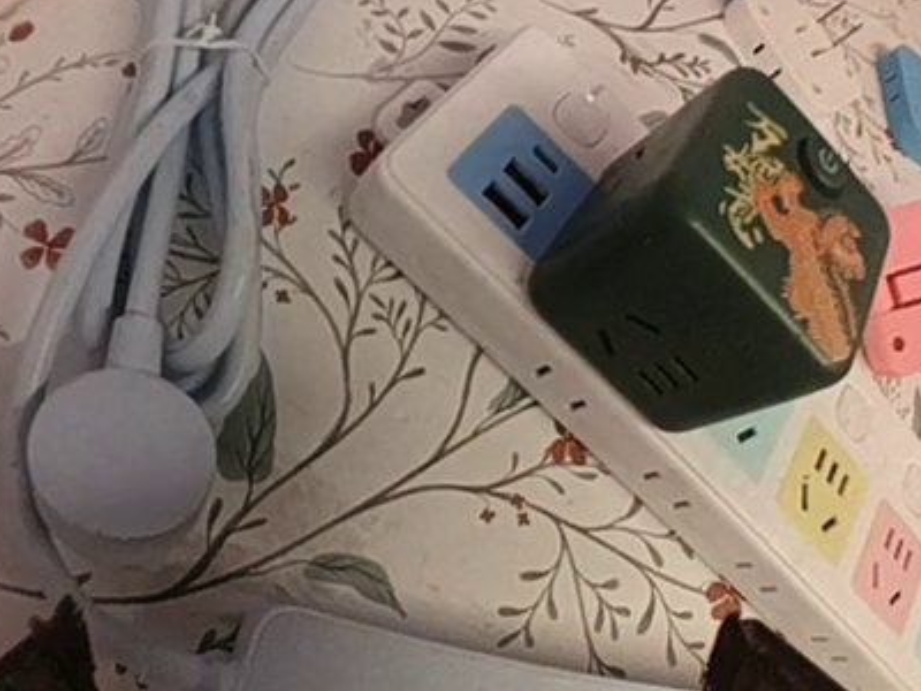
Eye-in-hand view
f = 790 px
Suppose a lens blur is added that grows stronger with distance from the camera. Which of the power strip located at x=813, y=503 or the dark green cube socket would be less blurred?
the dark green cube socket
To get closer to the dark green cube socket, which way should the gripper slide sideways in the camera's view, left or right?
right
To bring the camera into contact with one of the dark green cube socket or the power strip, which needs more travel?
the power strip
A scan reads the image's pixels row by row starting from the bottom. Which does it reach first, the power strip or the dark green cube socket?
the power strip
Which vertical rule-of-thirds line is the power strip farther from: right or left?
left
Which side of the image has the dark green cube socket in it, right or left?
right
